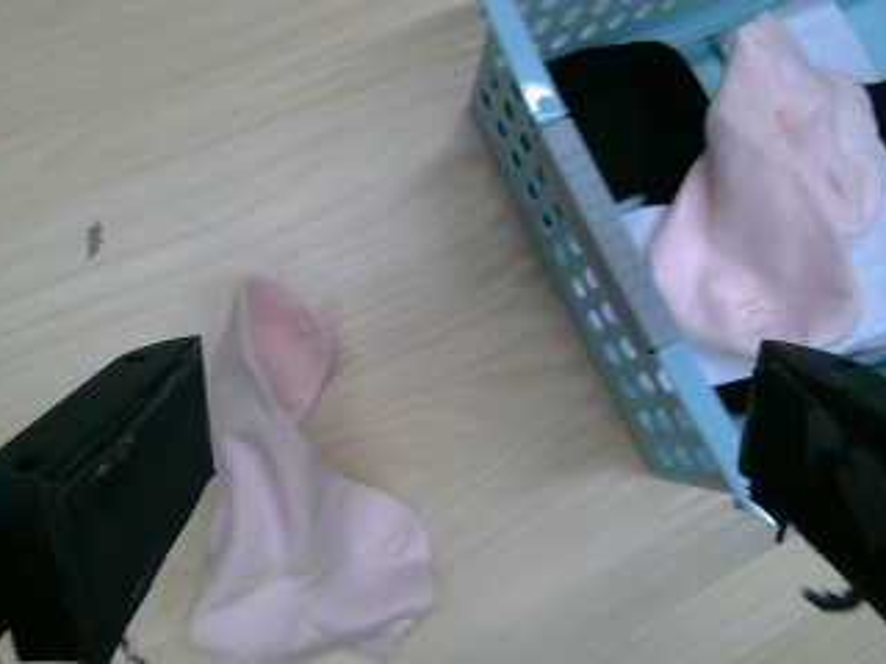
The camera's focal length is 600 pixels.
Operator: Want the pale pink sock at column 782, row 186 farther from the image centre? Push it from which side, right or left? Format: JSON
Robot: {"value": "left"}
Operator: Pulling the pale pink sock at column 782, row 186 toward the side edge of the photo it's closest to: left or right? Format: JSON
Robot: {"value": "right"}
